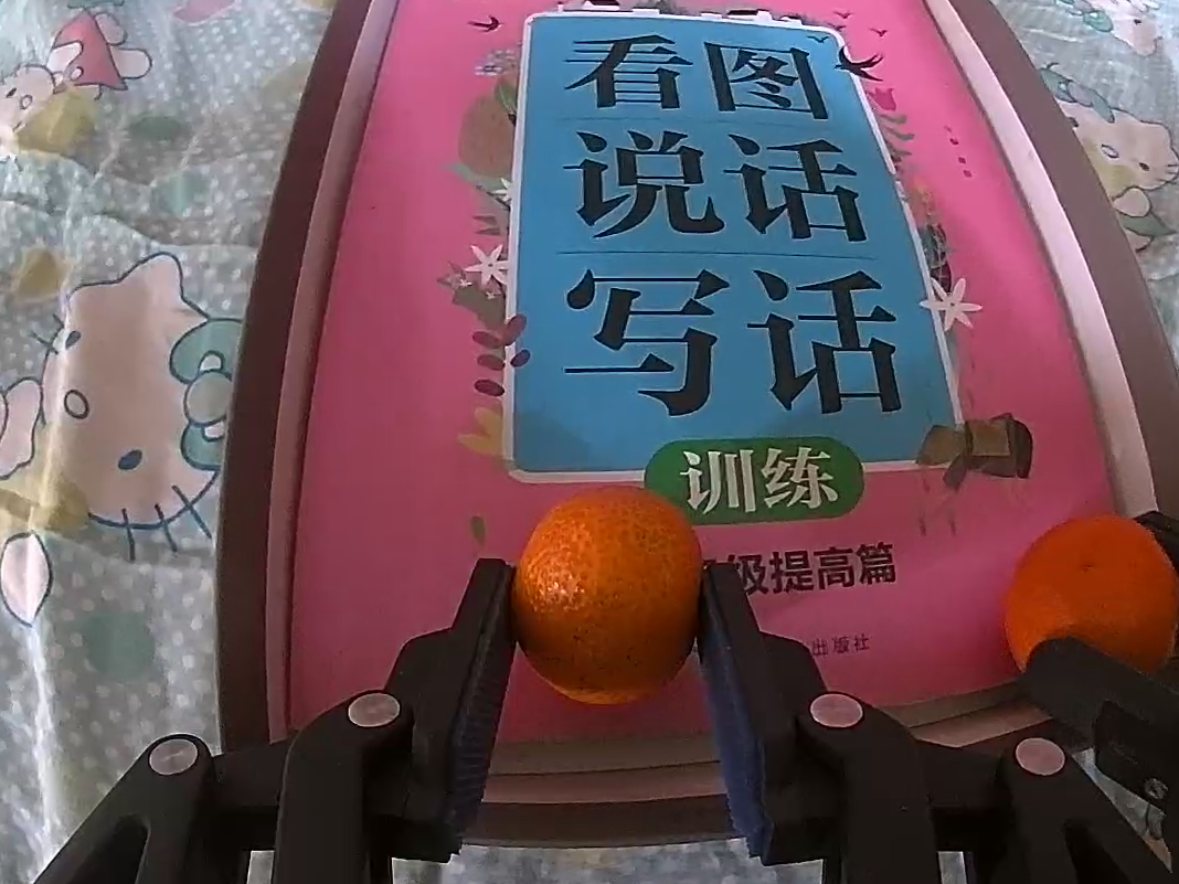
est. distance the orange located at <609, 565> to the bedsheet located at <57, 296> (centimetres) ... 20
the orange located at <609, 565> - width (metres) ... 0.03
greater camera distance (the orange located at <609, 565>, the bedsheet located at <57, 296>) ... bedsheet
